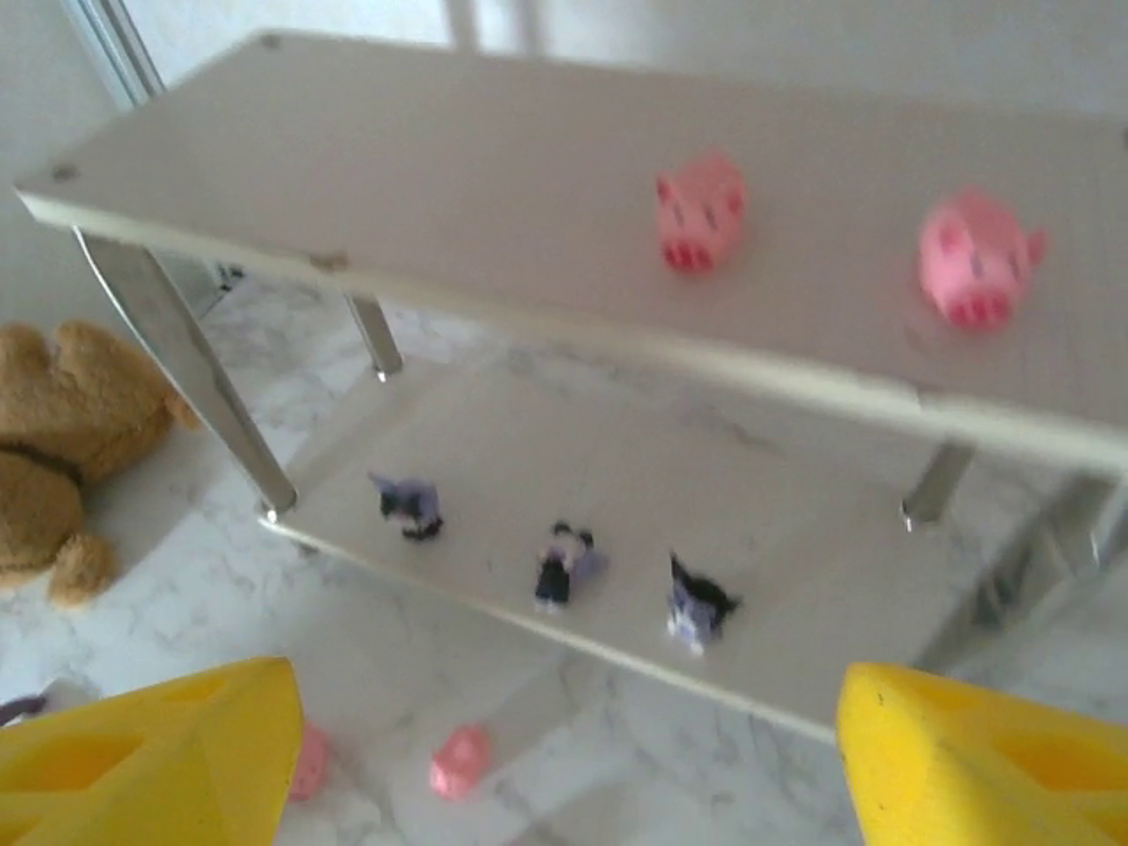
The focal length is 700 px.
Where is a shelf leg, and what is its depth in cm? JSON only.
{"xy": [138, 286], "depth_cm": 37.9}
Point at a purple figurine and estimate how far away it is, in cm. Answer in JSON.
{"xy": [409, 501], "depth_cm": 47.7}
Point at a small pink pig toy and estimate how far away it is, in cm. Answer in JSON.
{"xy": [702, 194], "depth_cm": 23.9}
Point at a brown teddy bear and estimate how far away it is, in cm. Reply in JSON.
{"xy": [89, 404], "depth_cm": 59.5}
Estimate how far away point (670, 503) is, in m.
0.526
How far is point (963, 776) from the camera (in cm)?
6.5
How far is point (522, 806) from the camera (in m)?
0.458
